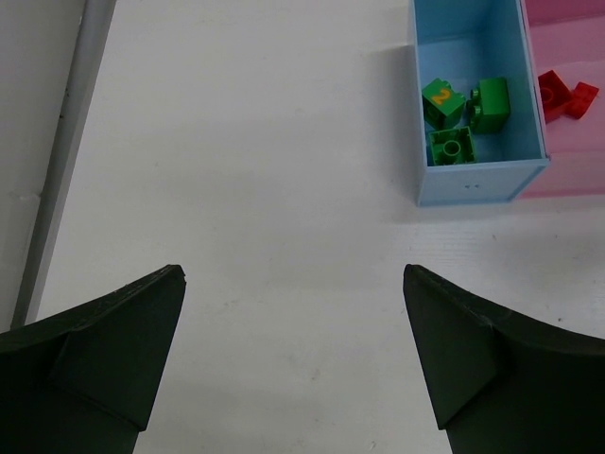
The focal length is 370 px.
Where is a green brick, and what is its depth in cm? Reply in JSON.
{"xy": [488, 106], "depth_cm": 28.4}
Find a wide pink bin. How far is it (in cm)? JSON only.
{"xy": [565, 33], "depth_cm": 31.8}
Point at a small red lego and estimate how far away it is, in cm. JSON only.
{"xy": [584, 94], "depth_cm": 29.2}
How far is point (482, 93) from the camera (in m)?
0.287
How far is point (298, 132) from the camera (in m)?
0.353
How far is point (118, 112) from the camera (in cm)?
40.8
